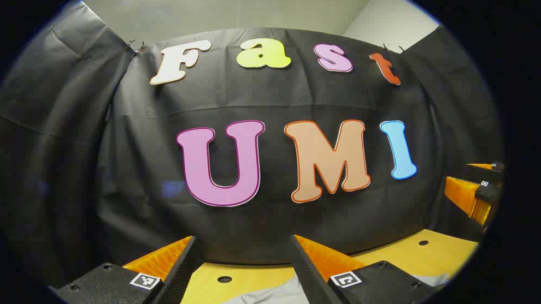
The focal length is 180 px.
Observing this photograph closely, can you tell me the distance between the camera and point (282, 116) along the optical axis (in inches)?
24.61

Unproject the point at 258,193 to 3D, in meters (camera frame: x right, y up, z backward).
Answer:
(-0.037, -0.158, -0.569)

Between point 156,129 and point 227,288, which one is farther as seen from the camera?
point 156,129

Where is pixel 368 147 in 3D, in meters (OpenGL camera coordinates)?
(0.395, 0.027, -0.628)

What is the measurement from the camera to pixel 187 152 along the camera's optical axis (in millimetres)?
562

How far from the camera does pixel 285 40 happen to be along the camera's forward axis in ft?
2.404

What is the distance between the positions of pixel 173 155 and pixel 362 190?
2.360 ft

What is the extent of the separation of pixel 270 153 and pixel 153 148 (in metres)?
0.435

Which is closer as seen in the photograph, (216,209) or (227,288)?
(227,288)

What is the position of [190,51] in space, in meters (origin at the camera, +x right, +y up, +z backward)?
(-0.378, 0.600, -0.686)

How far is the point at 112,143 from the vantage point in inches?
19.61

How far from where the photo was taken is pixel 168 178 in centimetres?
54.3

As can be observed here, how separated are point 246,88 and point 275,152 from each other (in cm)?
30.8

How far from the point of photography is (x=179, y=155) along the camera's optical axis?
564 millimetres

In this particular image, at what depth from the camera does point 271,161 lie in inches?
23.16

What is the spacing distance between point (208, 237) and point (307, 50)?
1030 mm

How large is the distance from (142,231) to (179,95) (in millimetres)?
647

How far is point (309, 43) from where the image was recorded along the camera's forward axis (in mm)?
732

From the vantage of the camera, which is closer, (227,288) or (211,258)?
(227,288)

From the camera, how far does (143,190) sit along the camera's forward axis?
0.517 meters

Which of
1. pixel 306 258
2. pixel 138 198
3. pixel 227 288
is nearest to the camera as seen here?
pixel 306 258

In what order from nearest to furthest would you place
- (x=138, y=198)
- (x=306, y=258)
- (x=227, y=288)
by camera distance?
(x=306, y=258) → (x=227, y=288) → (x=138, y=198)

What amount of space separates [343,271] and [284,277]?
1.738 ft
